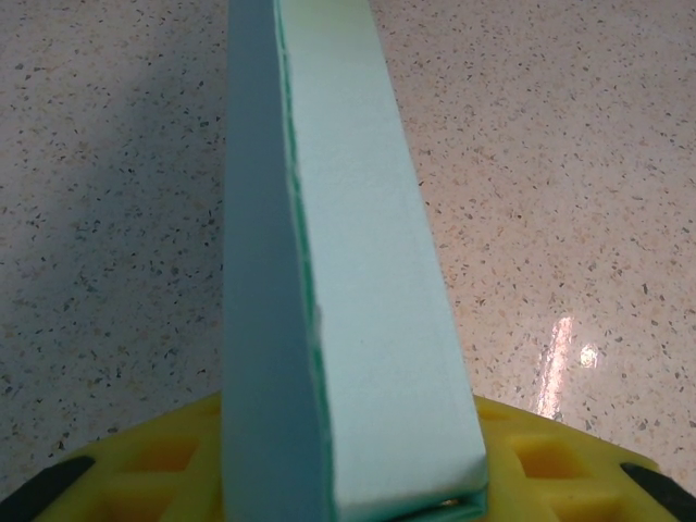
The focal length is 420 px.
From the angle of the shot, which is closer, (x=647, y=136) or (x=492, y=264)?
(x=492, y=264)

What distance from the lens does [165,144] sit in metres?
0.218

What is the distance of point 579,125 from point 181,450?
0.884 ft

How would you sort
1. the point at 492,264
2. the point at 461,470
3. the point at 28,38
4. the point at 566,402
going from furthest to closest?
the point at 28,38 → the point at 492,264 → the point at 566,402 → the point at 461,470

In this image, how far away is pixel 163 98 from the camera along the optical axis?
0.750 feet

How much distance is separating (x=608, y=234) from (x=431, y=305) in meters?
0.194

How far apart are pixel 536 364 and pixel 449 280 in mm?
55

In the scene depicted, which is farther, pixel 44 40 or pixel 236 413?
pixel 44 40

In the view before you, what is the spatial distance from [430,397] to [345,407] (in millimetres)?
15

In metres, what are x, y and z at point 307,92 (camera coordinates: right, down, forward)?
(-0.008, -0.034, 0.086)

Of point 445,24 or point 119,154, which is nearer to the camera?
point 119,154

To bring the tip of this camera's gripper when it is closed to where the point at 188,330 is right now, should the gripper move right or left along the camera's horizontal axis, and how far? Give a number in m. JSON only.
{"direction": "left", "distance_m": 0.071}

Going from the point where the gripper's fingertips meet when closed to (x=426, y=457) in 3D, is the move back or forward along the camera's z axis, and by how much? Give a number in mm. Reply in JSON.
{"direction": "back", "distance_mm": 31}

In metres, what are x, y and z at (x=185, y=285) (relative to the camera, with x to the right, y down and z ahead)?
(-0.073, 0.011, 0.191)

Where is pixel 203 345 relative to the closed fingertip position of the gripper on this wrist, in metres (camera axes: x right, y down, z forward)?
(-0.063, 0.002, 0.089)

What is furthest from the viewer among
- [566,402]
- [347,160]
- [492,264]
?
[492,264]

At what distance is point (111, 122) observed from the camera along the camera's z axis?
0.720ft

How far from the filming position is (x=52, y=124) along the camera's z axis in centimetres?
21.6

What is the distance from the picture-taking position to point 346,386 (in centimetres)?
6.2

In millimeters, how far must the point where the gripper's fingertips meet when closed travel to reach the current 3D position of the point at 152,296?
131

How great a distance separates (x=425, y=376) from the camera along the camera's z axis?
6.8 centimetres

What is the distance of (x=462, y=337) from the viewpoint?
0.194 m

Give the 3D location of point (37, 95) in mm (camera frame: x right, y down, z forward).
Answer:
(-164, -87, 221)

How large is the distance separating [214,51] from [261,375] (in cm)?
23.6

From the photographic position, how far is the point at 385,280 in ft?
0.243

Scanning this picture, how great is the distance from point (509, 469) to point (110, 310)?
176 millimetres

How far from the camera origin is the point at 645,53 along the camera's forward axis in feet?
0.920
